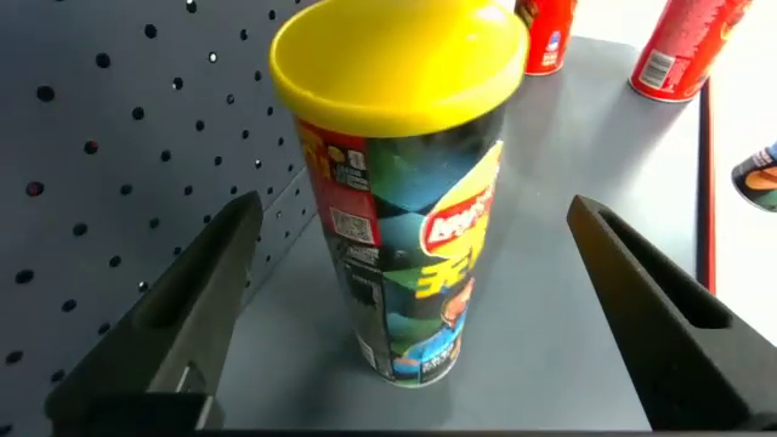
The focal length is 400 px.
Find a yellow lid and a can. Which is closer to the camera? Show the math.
Yellow lid: pixel (392, 67), depth ≈ 9.9 cm
Can: pixel (697, 22), depth ≈ 35.8 cm
Comparison: 9.9 < 35.8
Answer: yellow lid
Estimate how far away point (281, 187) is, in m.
0.29
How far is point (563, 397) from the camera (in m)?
0.24
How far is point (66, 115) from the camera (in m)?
0.15
